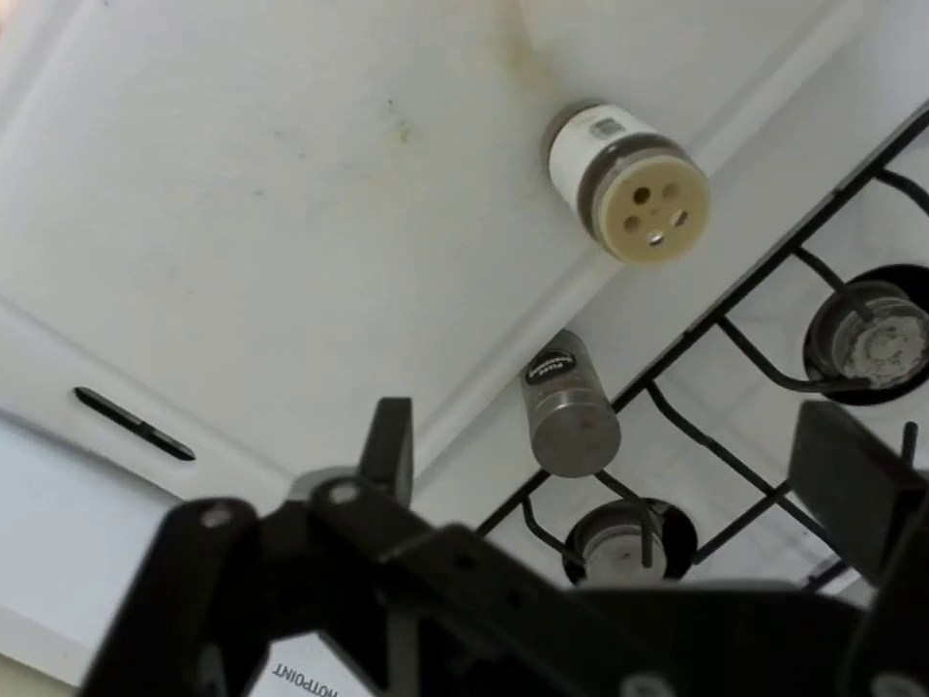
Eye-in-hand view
| the grey-lidded jar near <567, 397> span across | 4.0 cm |
| the grey-lidded jar near <567, 397> longest visible dimension | 7.3 cm |
| farthest of the tan-capped jar near <631, 183> and the smooth white cover near <227, 270> | the smooth white cover |
| measured distance the grey-lidded jar near <567, 397> to the tan-capped jar near <631, 183> | 13.9 cm |
